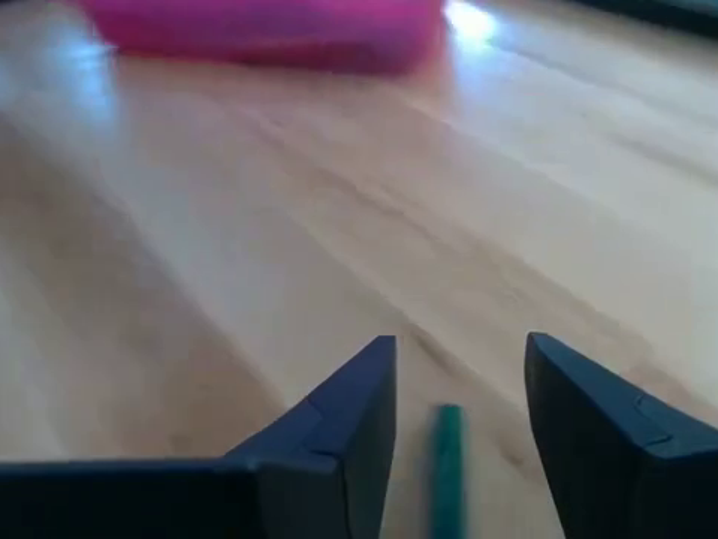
Please state the horizontal and vertical adjustment that aligns the gripper's axis with the green pencil at (449, 514). Reply in plain English. Roughly 0.00 m to the left and 0.04 m down.
